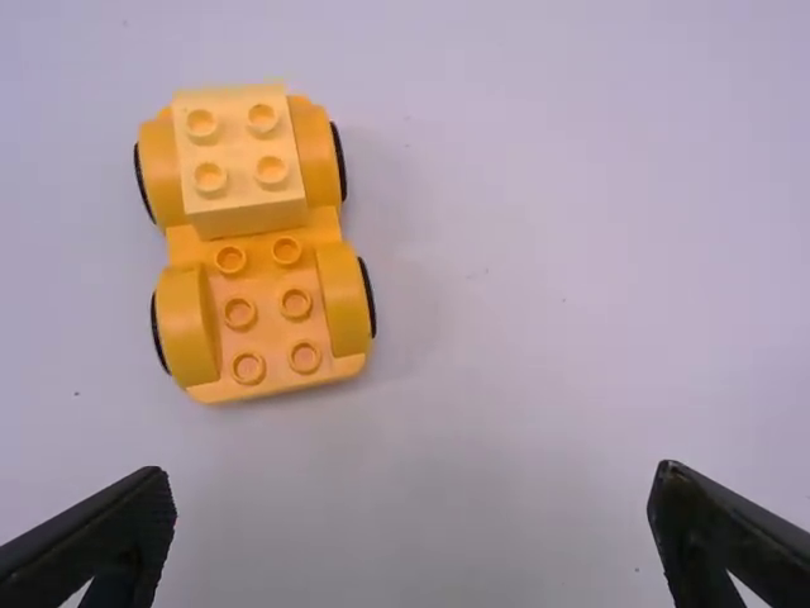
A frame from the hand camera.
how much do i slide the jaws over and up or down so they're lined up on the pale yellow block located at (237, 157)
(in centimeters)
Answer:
left 4.8 and up 5.1
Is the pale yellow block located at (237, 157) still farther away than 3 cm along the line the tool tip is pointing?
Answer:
Yes.
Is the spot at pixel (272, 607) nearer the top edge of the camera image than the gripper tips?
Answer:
No.
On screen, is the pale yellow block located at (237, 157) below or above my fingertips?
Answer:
Above.
